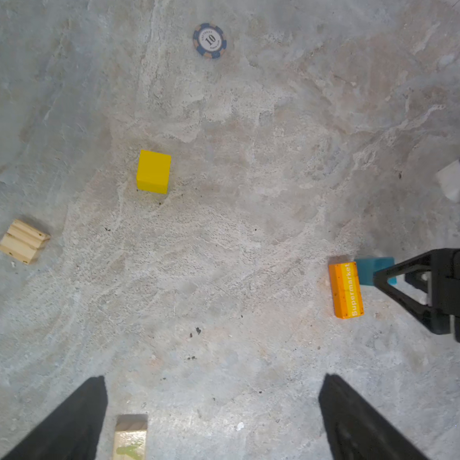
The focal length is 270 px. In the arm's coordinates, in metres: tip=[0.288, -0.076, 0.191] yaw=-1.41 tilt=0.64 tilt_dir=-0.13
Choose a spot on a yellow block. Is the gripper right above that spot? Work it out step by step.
Yellow block: at (344, 276)
Going straight down, the gripper lands at: (171, 317)
Gap right in the picture ≈ 0.195 m
Gap up in the picture ≈ 0.038 m
Picture right, in the arm's axes = (cos(yaw), sin(yaw)) = (cos(-1.41), sin(-1.41)) = (0.160, -0.987)
Picture up, in the arm's axes = (-sin(yaw), cos(yaw)) = (0.987, 0.160)
Move = gap right × picture right + gap up × picture up = 0.195 × (0.160, -0.987) + 0.038 × (0.987, 0.160) = (0.069, -0.186) m
Goal = tip + move = (0.288, -0.076) + (0.069, -0.186) = (0.357, -0.262) m
Distance to move = √(0.069² + (-0.186)²) = 0.198 m
Lined up (within 0.02 m)? 0.198 ≥ 0.02, so no
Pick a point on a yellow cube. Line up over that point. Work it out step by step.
Yellow cube: at (153, 169)
Going straight down, the gripper lands at: (171, 317)
Gap right in the picture ≈ -0.024 m
Gap up in the picture ≈ 0.136 m
Picture right, in the arm's axes = (cos(yaw), sin(yaw)) = (cos(-1.41), sin(-1.41)) = (0.160, -0.987)
Picture up, in the arm's axes = (-sin(yaw), cos(yaw)) = (0.987, 0.160)
Move = gap right × picture right + gap up × picture up = -0.024 × (0.160, -0.987) + 0.136 × (0.987, 0.160) = (0.130, 0.045) m
Goal = tip + move = (0.288, -0.076) + (0.130, 0.045) = (0.418, -0.031) m
Distance to move = √(0.130² + 0.045²) = 0.138 m
Lined up before moving (within 0.02 m)? 0.138 ≥ 0.02, so no
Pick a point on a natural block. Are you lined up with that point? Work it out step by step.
Natural block: at (24, 242)
Going straight down, the gripper lands at: (171, 317)
Gap right in the picture ≈ -0.136 m
Gap up in the picture ≈ 0.069 m
Picture right, in the arm's axes = (cos(yaw), sin(yaw)) = (cos(-1.41), sin(-1.41)) = (0.160, -0.987)
Picture up, in the arm's axes = (-sin(yaw), cos(yaw)) = (0.987, 0.160)
Move = gap right × picture right + gap up × picture up = -0.136 × (0.160, -0.987) + 0.069 × (0.987, 0.160) = (0.046, 0.145) m
Goal = tip + move = (0.288, -0.076) + (0.046, 0.145) = (0.334, 0.069) m
Distance to move = √(0.046² + 0.145²) = 0.152 m
Lined up (within 0.02 m)? 0.152 ≥ 0.02, so no
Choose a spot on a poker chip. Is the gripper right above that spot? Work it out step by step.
Poker chip: at (209, 39)
Going straight down, the gripper lands at: (171, 317)
Gap right in the picture ≈ 0.037 m
Gap up in the picture ≈ 0.301 m
Picture right, in the arm's axes = (cos(yaw), sin(yaw)) = (cos(-1.41), sin(-1.41)) = (0.160, -0.987)
Picture up, in the arm's axes = (-sin(yaw), cos(yaw)) = (0.987, 0.160)
Move = gap right × picture right + gap up × picture up = 0.037 × (0.160, -0.987) + 0.301 × (0.987, 0.160) = (0.303, 0.012) m
Goal = tip + move = (0.288, -0.076) + (0.303, 0.012) = (0.591, -0.064) m
Distance to move = √(0.303² + 0.012²) = 0.303 m
Lined up (within 0.02 m)? 0.303 ≥ 0.02, so no
